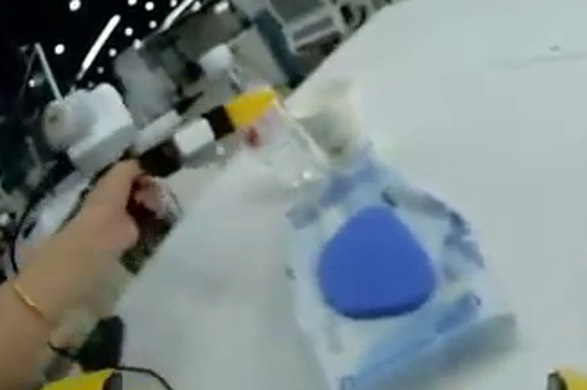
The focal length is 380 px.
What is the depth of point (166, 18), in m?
4.534
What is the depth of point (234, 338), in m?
0.291
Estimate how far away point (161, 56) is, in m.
4.740
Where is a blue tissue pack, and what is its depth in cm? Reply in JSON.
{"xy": [398, 301], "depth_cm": 22.2}
